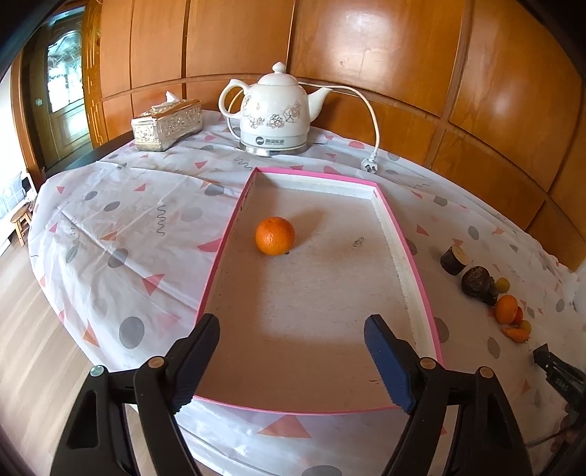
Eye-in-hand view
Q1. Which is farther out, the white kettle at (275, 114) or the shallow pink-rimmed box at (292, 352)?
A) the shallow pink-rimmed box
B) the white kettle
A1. B

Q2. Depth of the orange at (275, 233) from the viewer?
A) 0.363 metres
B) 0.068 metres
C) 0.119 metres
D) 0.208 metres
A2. D

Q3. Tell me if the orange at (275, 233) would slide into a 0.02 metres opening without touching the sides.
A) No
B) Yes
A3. A

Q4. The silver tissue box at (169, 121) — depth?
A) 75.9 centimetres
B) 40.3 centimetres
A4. B

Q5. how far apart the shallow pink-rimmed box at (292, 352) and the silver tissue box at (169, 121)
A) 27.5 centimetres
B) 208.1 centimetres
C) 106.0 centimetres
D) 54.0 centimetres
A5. D

